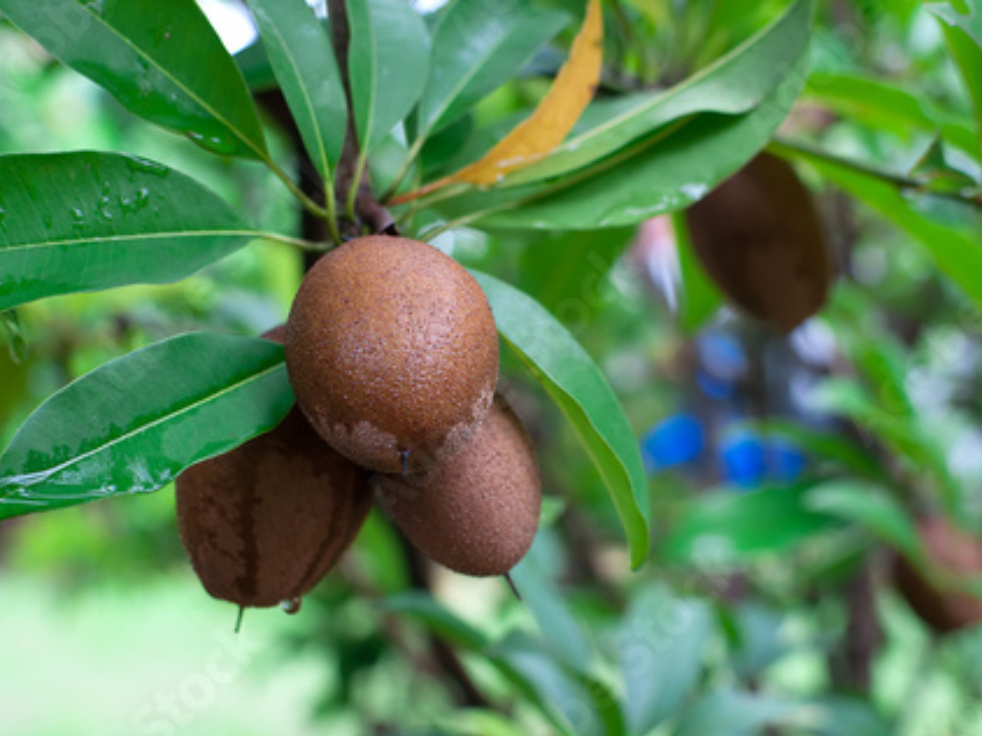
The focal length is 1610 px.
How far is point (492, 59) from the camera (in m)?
0.473
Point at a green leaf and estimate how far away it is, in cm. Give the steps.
Pixel: (645, 171)
Endpoints: (478, 222), (799, 92)
Apparent size = sqrt((799 - 478)^2 + (222 - 92)^2) = 346 px
Real size ≈ 10.0 cm
Distance = focal length * real size / apparent size = 1610 * 10.0 / 346 = 46.5 cm
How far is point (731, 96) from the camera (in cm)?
46.3
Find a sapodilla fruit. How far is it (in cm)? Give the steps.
Pixel: (271, 513)
Endpoints: (198, 576), (340, 455)
Apparent size = sqrt((340 - 198)^2 + (576 - 455)^2) = 187 px
Real size ≈ 4.8 cm
Distance = focal length * real size / apparent size = 1610 * 4.8 / 187 = 41.3 cm
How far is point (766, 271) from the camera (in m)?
0.591
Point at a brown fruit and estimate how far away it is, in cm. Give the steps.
Pixel: (392, 352)
Endpoints: (366, 238), (420, 469)
Apparent size = sqrt((420 - 366)^2 + (469 - 238)^2) = 237 px
Real size ≈ 5.6 cm
Distance = focal length * real size / apparent size = 1610 * 5.6 / 237 = 38.0 cm
